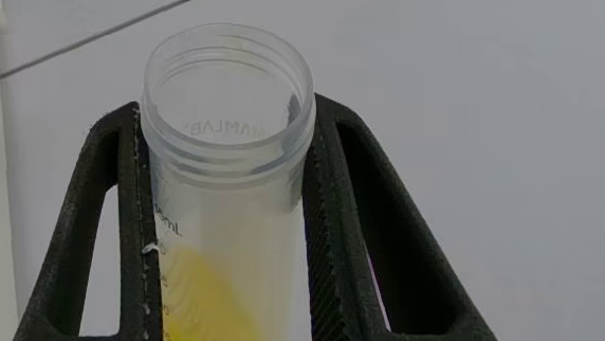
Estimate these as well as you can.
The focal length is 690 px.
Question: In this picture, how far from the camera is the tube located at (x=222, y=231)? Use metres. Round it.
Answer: Roughly 0.12 metres from the viewpoint.

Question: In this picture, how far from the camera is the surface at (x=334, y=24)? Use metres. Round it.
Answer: Roughly 0.43 metres from the viewpoint.

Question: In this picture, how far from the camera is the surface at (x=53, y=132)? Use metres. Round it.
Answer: Roughly 0.46 metres from the viewpoint.

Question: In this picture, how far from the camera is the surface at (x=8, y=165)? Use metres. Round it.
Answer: Roughly 0.46 metres from the viewpoint.

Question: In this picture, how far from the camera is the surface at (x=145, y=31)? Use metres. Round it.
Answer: Roughly 0.46 metres from the viewpoint.

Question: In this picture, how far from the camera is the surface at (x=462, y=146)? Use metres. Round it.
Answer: Roughly 0.39 metres from the viewpoint.

